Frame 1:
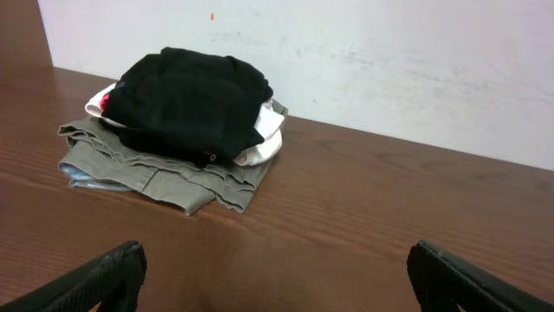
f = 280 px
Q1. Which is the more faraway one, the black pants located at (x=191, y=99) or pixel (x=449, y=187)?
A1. The farther one is pixel (x=449, y=187).

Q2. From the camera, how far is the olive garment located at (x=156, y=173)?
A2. Its depth is about 12.9 inches.

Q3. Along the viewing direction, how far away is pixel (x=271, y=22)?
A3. Roughly 21.0 inches.

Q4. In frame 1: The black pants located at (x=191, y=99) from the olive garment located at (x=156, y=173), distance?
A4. Roughly 3.9 inches in a straight line.

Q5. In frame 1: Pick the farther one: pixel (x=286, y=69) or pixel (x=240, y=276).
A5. I'd go with pixel (x=286, y=69).

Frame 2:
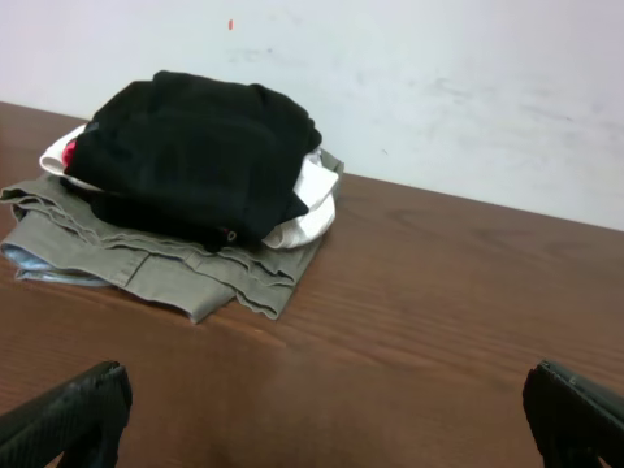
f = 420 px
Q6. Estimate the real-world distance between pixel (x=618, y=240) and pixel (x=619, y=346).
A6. Somewhere around 10.0 inches.

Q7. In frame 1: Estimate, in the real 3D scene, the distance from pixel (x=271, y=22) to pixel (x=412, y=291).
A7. I'd say 19.3 inches.

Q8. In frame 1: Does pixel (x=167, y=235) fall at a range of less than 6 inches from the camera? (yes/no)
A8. No

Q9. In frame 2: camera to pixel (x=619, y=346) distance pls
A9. Somewhere near 14.8 inches.

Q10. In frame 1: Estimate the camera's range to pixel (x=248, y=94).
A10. It's roughly 14.8 inches from the lens.

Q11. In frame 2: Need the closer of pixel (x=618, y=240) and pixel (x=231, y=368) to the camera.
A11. Should be pixel (x=231, y=368).

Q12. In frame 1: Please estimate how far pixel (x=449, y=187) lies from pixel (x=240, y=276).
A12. My estimate is 15.5 inches.

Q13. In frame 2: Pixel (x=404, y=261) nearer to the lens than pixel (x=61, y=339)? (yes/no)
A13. No

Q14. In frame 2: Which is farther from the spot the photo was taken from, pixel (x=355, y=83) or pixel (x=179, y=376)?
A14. Looks like pixel (x=355, y=83).

